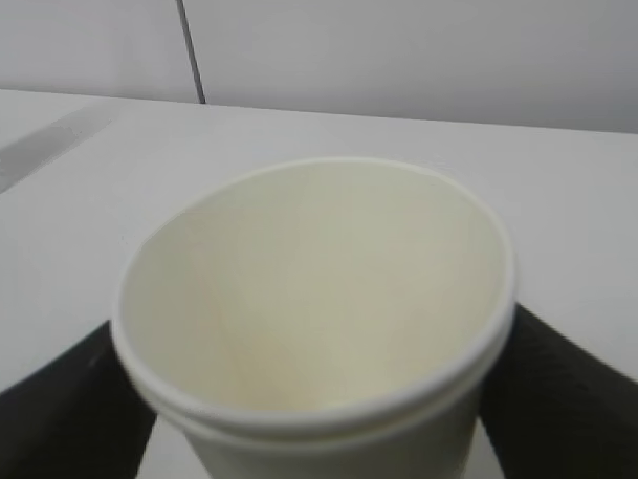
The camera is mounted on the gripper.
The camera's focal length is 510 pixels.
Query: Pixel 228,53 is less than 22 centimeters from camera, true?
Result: No.
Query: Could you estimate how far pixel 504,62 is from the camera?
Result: 35 centimeters.
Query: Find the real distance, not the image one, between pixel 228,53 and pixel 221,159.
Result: 12 centimeters.
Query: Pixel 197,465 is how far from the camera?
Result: 17 centimeters.
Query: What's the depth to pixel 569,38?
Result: 32 centimeters.
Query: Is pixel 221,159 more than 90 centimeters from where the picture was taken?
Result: No.
